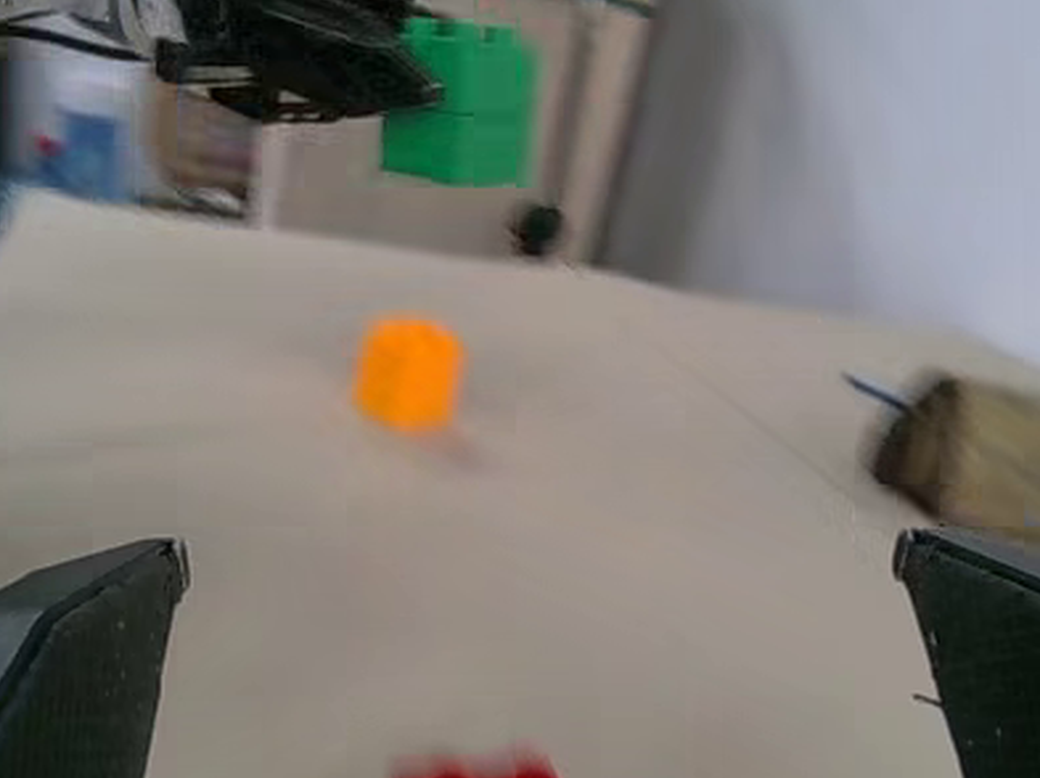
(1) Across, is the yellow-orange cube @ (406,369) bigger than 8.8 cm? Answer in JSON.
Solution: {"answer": false}
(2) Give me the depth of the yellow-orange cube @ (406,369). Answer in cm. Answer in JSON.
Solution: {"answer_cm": 42.3}
